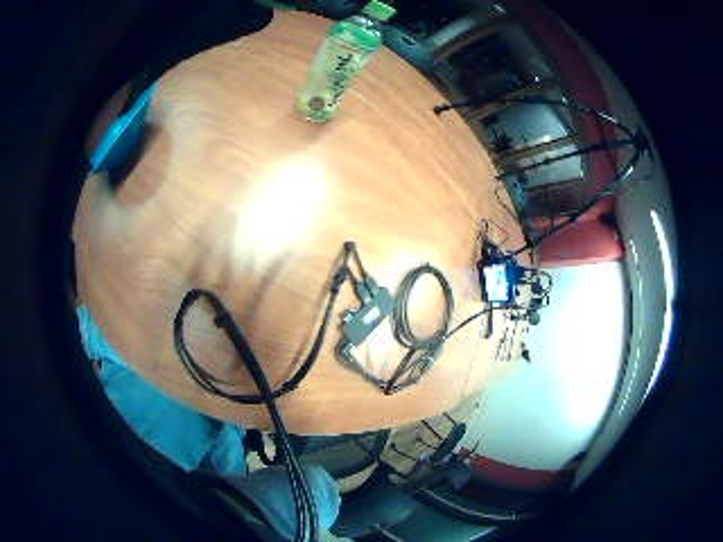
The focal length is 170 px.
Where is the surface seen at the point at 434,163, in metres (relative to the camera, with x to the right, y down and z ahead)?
(0.164, -0.236, 0.360)

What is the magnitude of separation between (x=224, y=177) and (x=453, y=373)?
55.9 centimetres

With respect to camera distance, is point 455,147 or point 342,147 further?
point 455,147

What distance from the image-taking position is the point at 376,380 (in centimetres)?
22.2

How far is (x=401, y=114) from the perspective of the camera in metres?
0.322

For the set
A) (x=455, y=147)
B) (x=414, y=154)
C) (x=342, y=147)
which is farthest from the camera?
(x=455, y=147)

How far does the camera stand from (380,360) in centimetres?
23.9

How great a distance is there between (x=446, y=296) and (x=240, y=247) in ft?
1.168

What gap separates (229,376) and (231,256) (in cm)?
13.2

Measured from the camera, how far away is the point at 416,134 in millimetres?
340

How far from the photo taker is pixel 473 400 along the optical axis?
1.345 feet

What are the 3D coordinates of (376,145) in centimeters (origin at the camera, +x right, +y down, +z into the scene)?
(1.6, -20.6, 26.7)

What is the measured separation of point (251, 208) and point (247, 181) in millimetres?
35

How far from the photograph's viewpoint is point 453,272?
348 millimetres

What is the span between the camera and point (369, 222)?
0.243 meters

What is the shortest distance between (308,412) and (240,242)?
227 millimetres

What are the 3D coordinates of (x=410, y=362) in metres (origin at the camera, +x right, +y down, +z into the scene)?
(0.078, 0.184, 0.275)

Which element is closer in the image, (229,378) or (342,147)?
(229,378)

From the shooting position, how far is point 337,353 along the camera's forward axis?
0.198m

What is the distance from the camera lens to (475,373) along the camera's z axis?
406 millimetres

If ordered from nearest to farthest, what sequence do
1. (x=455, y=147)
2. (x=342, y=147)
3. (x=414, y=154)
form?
(x=342, y=147) → (x=414, y=154) → (x=455, y=147)

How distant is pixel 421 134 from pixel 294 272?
42.7 centimetres
